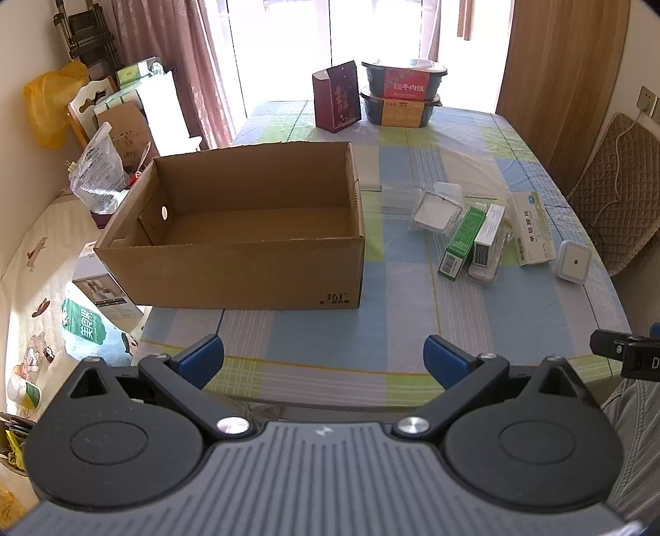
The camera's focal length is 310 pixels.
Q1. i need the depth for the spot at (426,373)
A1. approx. 33.1 centimetres

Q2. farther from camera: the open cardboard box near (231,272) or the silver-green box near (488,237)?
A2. the silver-green box

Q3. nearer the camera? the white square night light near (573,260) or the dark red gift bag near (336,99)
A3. the white square night light

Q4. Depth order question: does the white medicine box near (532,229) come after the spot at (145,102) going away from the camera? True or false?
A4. false

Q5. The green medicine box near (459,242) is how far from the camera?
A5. approx. 38.7 centimetres

